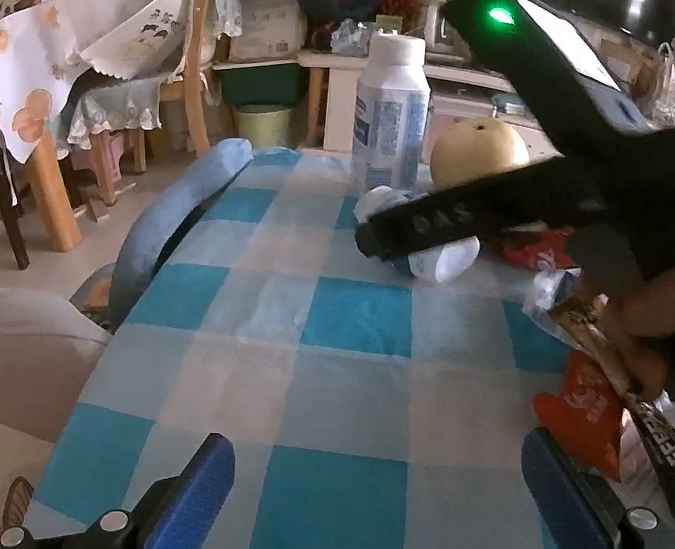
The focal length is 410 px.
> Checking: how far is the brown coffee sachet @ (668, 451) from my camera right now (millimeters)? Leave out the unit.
112
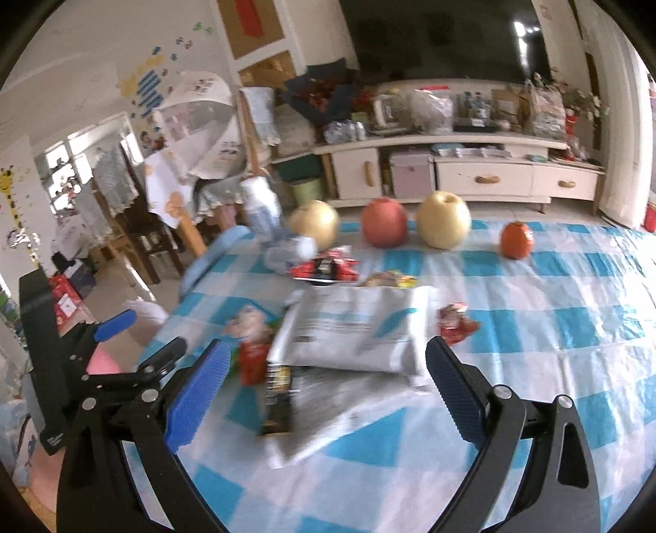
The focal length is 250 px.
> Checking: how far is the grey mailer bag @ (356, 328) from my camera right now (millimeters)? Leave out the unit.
211
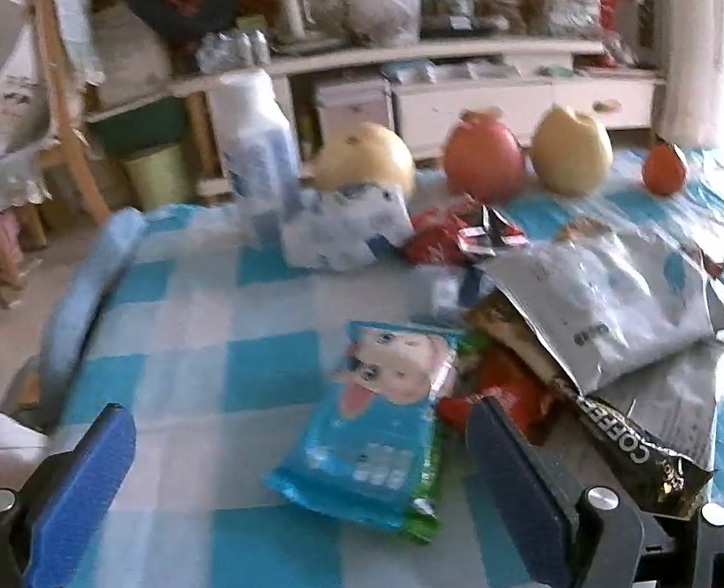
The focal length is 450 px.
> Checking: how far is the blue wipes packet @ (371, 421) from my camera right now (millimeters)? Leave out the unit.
187
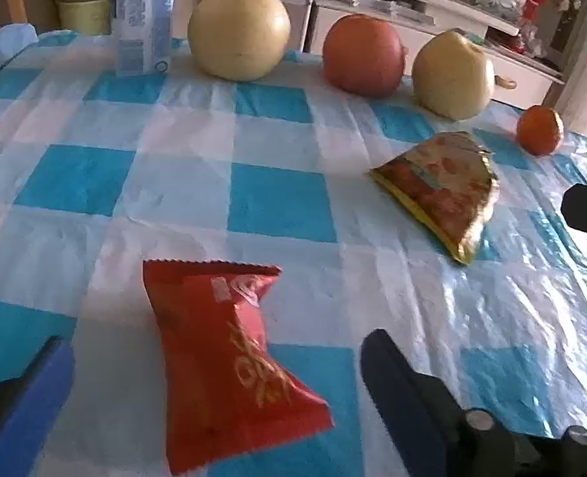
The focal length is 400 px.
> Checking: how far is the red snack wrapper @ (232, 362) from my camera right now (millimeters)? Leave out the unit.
119
